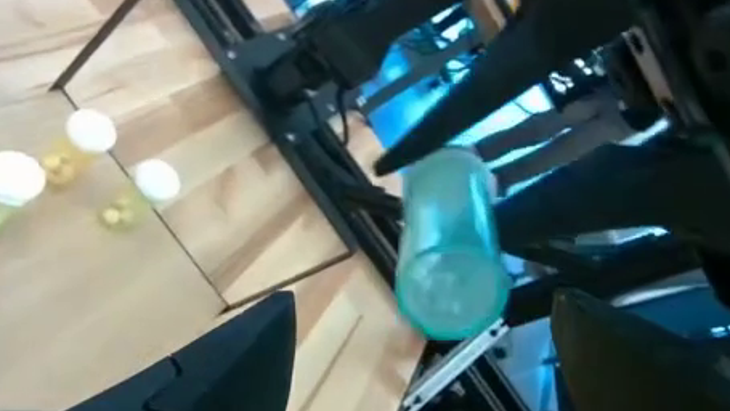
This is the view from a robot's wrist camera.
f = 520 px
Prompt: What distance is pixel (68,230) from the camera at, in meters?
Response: 0.338 meters

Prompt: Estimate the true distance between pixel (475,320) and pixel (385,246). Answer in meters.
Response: 0.549 meters

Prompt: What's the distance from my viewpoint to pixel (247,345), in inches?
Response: 3.1 inches

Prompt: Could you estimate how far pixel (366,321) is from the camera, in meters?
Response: 0.594 meters

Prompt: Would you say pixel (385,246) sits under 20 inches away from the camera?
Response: nope

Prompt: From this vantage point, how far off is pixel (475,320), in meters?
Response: 0.106 meters

